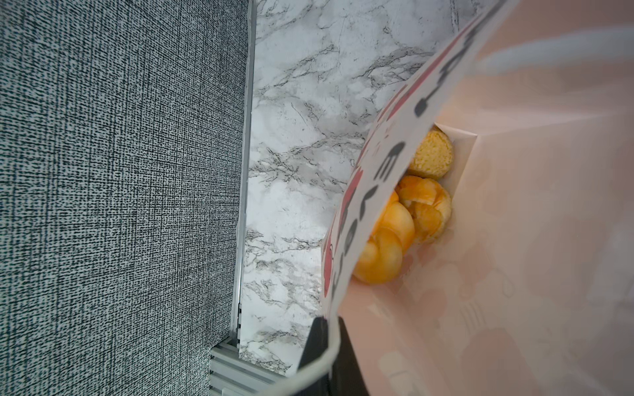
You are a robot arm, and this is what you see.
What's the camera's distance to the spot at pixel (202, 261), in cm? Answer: 41.4 cm
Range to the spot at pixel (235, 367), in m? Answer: 0.417 m
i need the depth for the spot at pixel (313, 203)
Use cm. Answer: 36.6 cm
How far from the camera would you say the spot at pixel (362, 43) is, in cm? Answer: 33.9 cm
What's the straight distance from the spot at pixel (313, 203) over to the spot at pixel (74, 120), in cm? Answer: 30.3 cm
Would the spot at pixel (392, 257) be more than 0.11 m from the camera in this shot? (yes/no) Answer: yes
